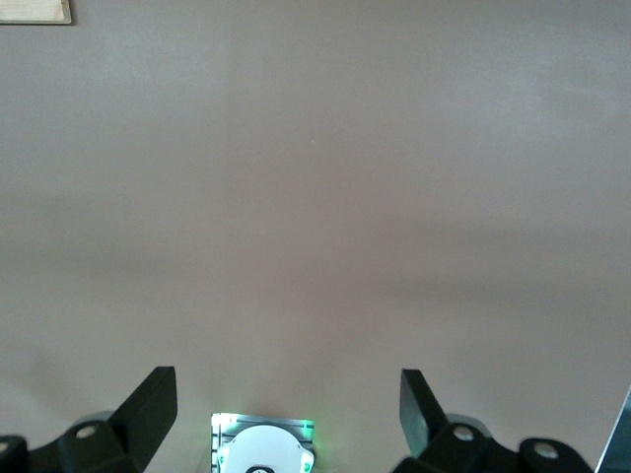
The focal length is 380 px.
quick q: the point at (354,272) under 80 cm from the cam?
Yes

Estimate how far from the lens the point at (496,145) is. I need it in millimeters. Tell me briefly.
Measured from the camera, the point at (496,145) is 579 mm away.

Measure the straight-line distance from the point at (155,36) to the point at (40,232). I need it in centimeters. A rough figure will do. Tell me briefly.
Going straight from the point at (155,36) to the point at (40,232) covers 37 cm.

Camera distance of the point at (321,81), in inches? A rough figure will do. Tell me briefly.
The point at (321,81) lies at roughly 22 in from the camera.

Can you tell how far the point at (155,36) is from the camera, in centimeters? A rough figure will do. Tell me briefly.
From the lens, the point at (155,36) is about 54 cm away.

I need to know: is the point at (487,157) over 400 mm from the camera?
Yes

